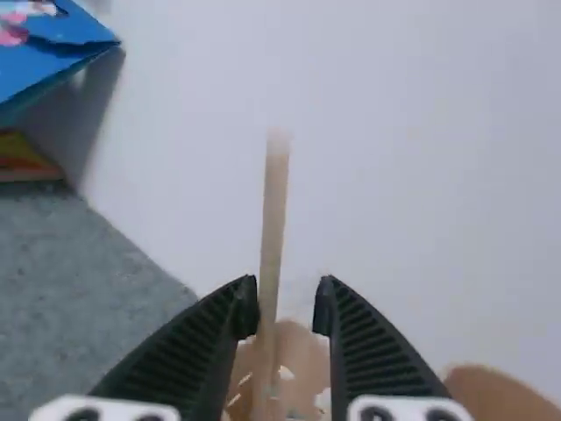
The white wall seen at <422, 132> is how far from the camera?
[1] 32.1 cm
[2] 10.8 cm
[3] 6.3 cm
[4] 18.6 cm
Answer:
1
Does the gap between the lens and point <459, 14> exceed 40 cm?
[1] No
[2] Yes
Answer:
1
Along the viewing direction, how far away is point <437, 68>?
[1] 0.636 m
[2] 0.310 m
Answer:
2
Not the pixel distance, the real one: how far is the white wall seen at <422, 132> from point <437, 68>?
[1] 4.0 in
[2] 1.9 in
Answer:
2
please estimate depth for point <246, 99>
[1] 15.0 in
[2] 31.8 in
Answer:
1
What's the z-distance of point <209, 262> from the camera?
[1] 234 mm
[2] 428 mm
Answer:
2
